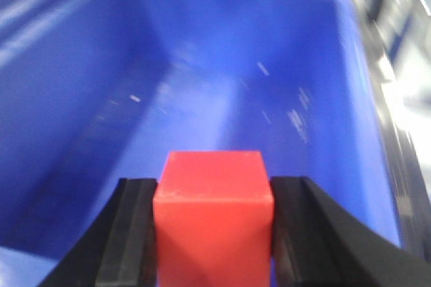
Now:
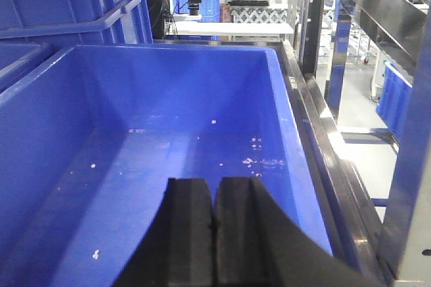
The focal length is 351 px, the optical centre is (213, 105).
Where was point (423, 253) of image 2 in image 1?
out of view
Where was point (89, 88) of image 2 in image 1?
[136, 15]
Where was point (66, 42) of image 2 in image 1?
out of view
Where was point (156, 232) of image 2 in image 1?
on the gripper
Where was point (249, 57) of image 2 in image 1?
[317, 3]
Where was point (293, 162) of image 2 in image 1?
[366, 148]
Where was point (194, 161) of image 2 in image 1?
[237, 109]
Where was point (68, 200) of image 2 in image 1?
[109, 131]
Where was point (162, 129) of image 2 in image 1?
[207, 68]
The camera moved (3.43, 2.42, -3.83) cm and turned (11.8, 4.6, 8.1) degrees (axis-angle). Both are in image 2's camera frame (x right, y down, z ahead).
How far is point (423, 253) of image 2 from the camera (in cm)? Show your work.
Match in image 1: out of view, so can't triangulate
Estimated depth ~ 34.2 cm
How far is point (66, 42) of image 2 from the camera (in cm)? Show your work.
Match in image 1: out of view, so can't triangulate
Estimated depth ~ 61.4 cm
